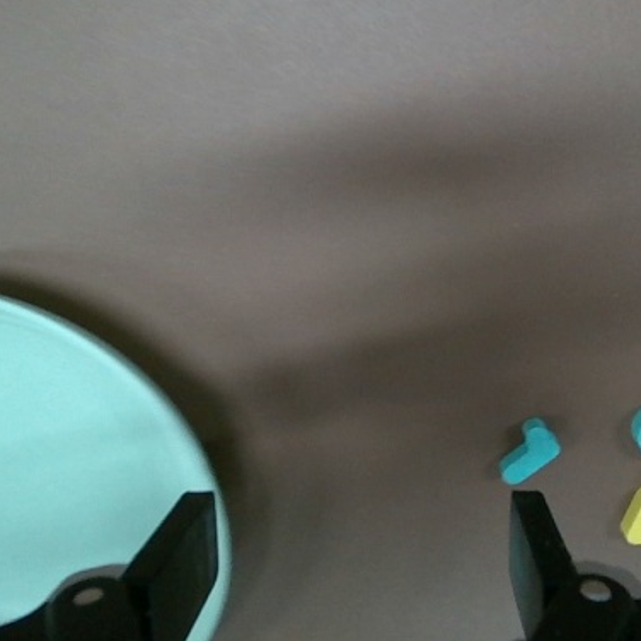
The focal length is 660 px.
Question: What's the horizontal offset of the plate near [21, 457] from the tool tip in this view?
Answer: From here, 137 mm to the left.

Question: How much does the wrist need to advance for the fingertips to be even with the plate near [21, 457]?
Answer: 85 mm more.

